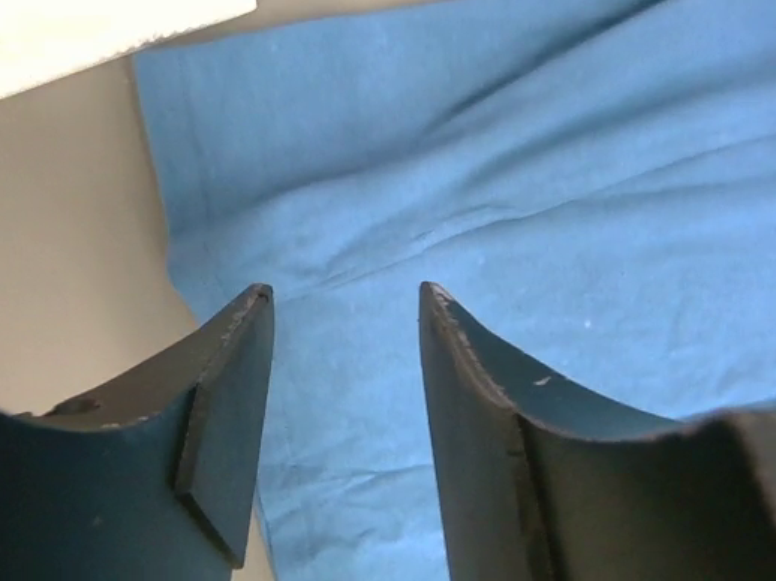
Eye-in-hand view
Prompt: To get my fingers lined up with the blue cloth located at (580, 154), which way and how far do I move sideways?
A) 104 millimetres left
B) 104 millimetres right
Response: B

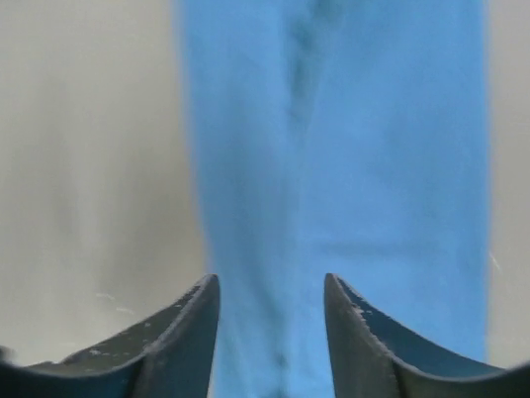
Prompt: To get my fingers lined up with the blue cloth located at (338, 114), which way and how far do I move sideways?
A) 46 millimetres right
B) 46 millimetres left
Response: A

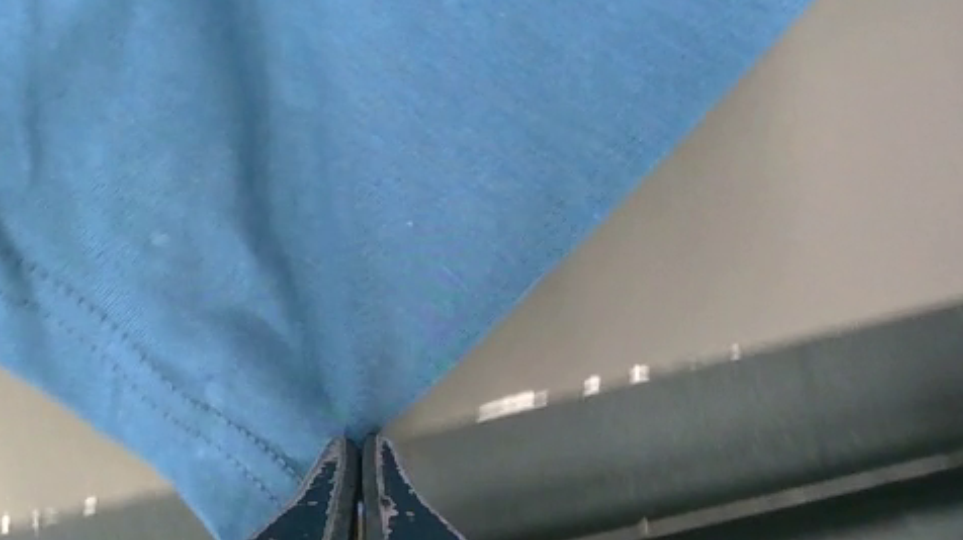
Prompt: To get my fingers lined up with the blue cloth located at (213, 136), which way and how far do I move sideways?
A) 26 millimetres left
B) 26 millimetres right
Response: A

